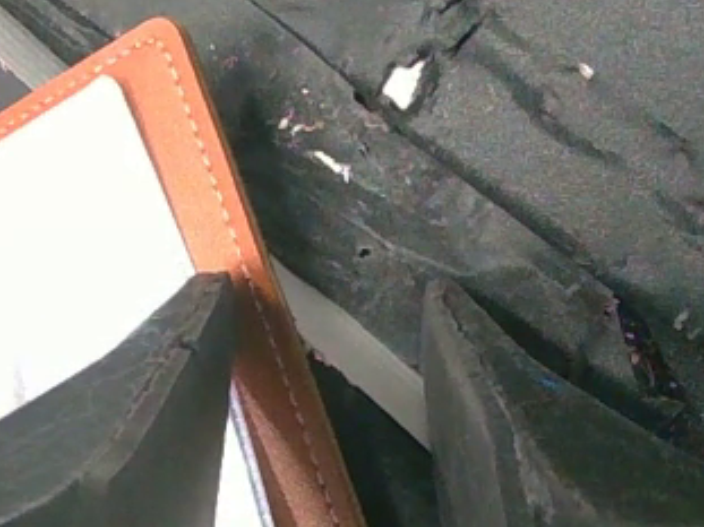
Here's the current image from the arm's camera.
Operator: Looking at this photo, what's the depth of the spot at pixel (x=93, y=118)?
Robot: 6.1 in
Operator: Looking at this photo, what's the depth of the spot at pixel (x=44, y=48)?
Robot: 6.8 in
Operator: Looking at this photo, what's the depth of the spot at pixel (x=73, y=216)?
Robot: 6.3 in
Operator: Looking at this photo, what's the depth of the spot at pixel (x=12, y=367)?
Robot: 6.5 in
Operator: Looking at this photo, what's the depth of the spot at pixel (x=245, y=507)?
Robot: 5.8 in
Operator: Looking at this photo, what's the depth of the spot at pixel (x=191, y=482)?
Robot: 4.2 in
